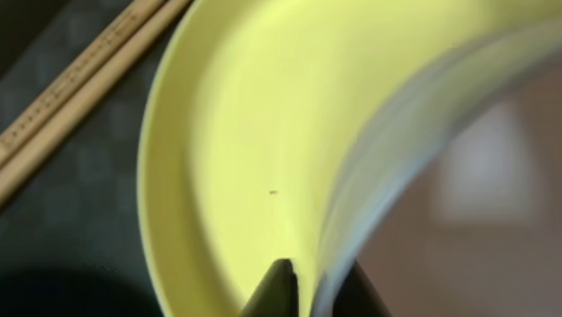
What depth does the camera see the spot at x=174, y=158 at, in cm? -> Estimated at 15.0 centimeters.
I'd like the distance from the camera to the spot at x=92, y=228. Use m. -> The depth is 0.161 meters.
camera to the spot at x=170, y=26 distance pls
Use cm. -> 17.1 centimeters, roughly.
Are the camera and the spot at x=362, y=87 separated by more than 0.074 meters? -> Yes
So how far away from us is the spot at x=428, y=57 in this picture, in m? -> It's 0.156 meters away.
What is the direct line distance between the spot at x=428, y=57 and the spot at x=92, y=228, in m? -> 0.123 meters or so.
